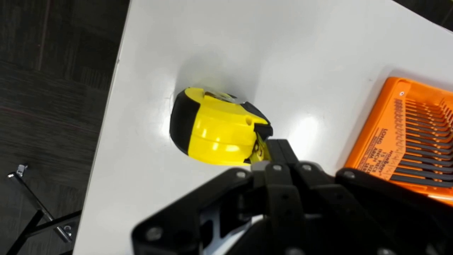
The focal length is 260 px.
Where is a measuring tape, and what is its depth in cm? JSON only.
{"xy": [221, 131], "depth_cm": 19.9}
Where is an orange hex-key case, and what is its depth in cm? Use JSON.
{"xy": [385, 141], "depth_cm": 30.2}
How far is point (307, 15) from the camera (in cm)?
24.4
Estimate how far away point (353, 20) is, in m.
0.253
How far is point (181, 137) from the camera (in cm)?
20.8
